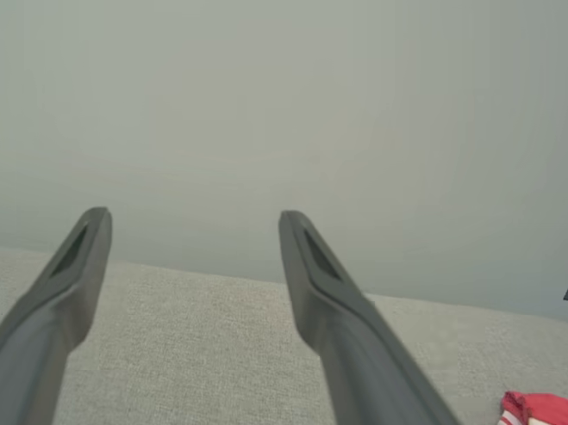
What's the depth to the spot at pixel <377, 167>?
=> The depth is 0.611 metres.
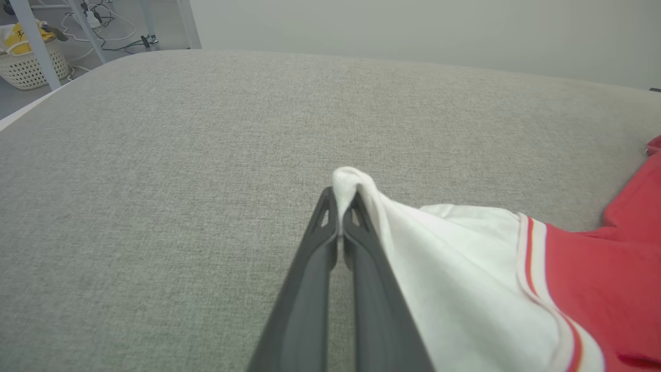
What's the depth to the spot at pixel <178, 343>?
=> The depth is 0.116 metres.
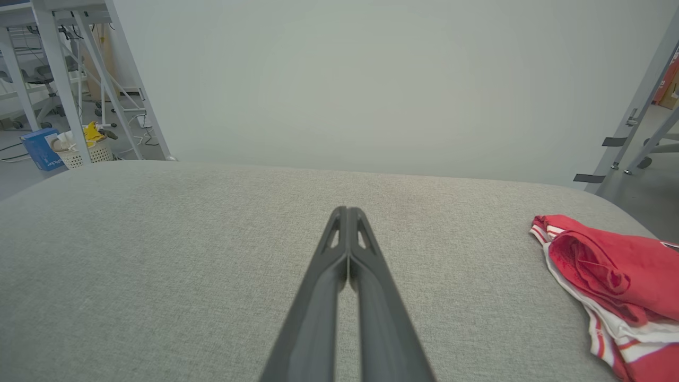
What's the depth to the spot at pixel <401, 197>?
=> The depth is 0.393 metres.
